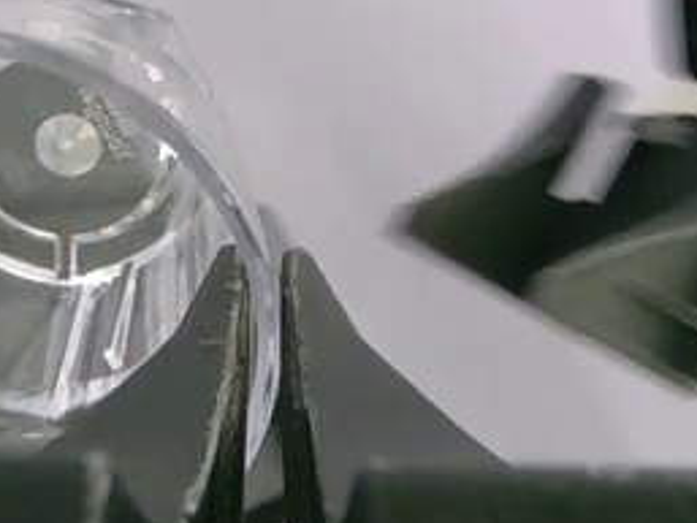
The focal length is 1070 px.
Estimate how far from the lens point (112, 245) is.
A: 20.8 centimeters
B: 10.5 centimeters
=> A
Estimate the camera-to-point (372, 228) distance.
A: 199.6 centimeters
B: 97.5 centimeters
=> B
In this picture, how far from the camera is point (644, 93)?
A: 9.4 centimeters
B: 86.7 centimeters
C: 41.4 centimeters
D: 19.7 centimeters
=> B
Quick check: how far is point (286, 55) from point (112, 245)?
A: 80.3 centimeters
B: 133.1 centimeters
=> A
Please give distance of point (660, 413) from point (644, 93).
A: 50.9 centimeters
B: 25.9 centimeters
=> B
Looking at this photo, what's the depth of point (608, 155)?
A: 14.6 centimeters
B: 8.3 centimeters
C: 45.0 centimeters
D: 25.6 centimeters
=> C
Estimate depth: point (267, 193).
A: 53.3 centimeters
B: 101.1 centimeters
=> B
